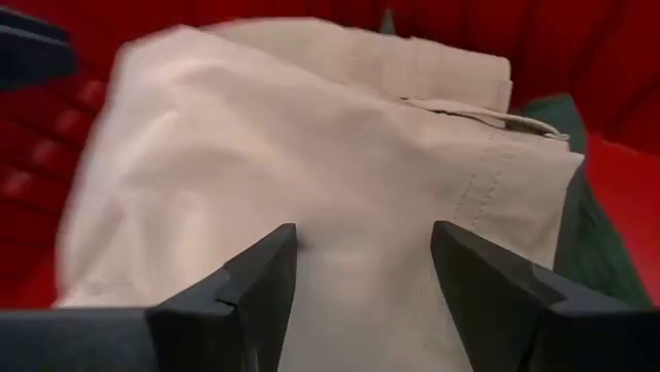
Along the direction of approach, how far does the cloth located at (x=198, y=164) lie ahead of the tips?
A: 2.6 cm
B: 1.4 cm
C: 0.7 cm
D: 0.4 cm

A

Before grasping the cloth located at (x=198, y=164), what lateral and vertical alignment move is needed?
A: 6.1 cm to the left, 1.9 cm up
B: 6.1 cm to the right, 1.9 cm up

A

